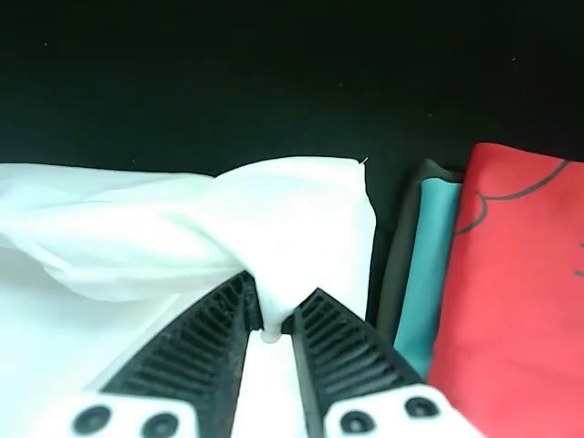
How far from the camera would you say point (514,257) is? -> Roughly 185 millimeters from the viewpoint.
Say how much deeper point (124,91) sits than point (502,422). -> That's about 89 millimeters.
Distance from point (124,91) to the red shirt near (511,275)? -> Around 229 millimeters, point to point.
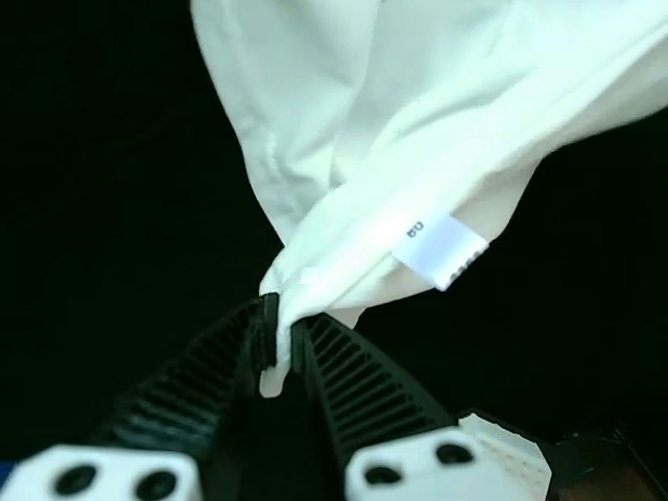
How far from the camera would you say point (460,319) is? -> Roughly 230 millimeters from the viewpoint.
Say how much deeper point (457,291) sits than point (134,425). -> That's about 140 millimeters.
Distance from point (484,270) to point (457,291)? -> Around 16 millimeters, point to point.
